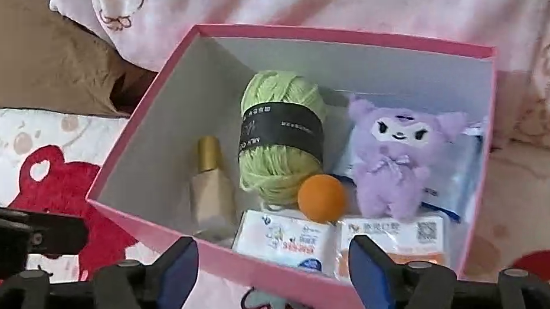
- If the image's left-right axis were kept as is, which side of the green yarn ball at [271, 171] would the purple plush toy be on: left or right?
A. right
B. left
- A. right
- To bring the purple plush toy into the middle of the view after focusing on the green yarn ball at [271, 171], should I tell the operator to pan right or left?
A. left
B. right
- B. right
